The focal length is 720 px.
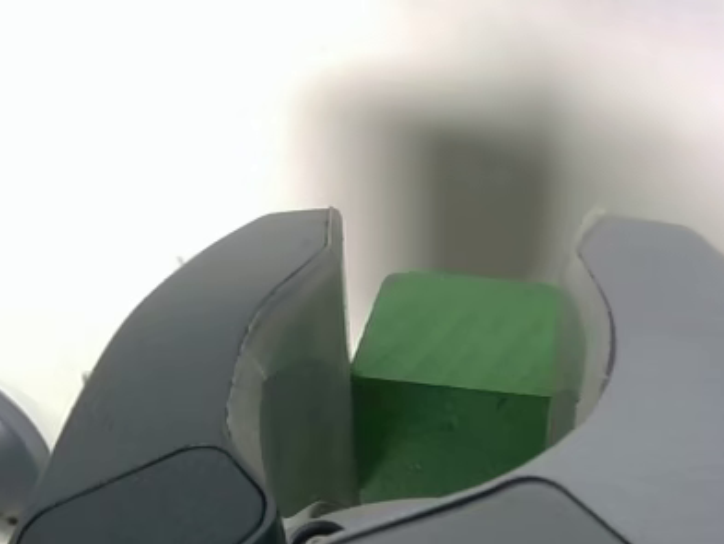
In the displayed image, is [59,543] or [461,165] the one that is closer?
[59,543]

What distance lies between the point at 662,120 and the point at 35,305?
0.771ft

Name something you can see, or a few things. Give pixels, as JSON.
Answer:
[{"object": "green cube", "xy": [459, 378]}]

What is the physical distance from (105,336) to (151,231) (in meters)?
0.060

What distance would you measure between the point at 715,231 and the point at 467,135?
82mm

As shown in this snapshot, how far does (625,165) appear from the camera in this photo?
0.702 ft

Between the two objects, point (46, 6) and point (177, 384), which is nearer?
point (177, 384)

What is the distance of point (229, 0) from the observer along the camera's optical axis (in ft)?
0.664

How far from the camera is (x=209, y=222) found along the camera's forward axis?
0.812ft

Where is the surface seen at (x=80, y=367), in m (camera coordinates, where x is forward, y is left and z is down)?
(0.300, 0.119, 0.040)

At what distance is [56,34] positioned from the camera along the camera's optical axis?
215 millimetres

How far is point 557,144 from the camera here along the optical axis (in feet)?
0.701

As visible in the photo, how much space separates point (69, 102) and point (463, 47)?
4.93 inches

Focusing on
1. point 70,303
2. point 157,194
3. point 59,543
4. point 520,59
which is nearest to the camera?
point 59,543

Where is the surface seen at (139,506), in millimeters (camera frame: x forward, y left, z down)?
(69, 22, 23)

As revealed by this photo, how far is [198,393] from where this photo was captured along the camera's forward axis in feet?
0.264

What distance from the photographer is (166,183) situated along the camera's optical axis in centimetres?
24.1

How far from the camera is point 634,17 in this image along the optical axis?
0.624 ft
